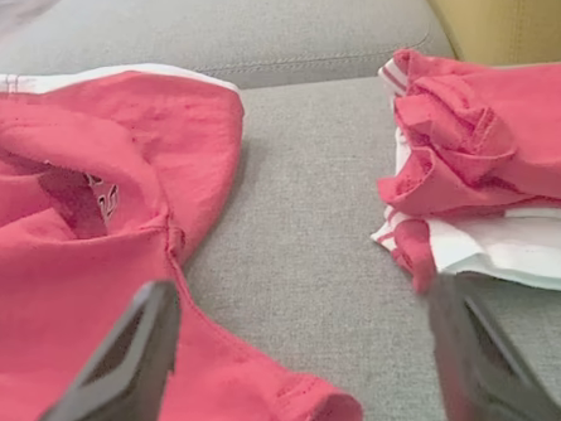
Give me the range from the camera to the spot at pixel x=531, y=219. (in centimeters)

I'd estimate 24.3 cm.

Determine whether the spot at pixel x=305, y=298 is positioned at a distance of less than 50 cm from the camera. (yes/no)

Yes.

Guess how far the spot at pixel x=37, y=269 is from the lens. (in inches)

About 9.1 in.

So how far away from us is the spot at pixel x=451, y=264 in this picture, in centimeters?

Looks like 21.9 cm.

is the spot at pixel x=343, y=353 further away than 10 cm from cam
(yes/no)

Yes.

